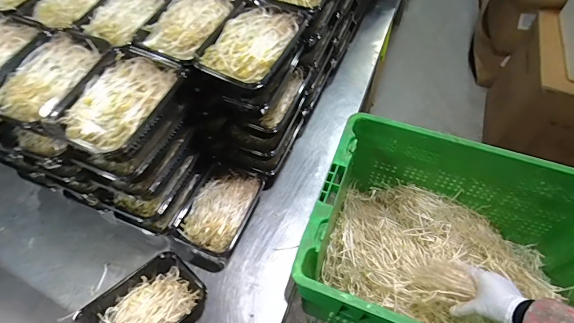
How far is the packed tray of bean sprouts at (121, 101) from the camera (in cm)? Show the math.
Edges: (154, 58), (86, 149)
Real size ~ 16.7 cm
Size in the image = sqrt((154 - 86)**2 + (149 - 58)**2) = 114 px
Focal length ~ 340 px
Distance from the camera = focal length * real size / size in the image = 340 * 16.7 / 114 = 49.8 cm
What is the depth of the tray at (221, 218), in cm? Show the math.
Edges: (237, 169), (189, 263)
Real size ~ 21.1 cm
Size in the image = sqrt((237 - 189)**2 + (263 - 169)**2) = 106 px
Distance from the camera = focal length * real size / size in the image = 340 * 21.1 / 106 = 67.7 cm
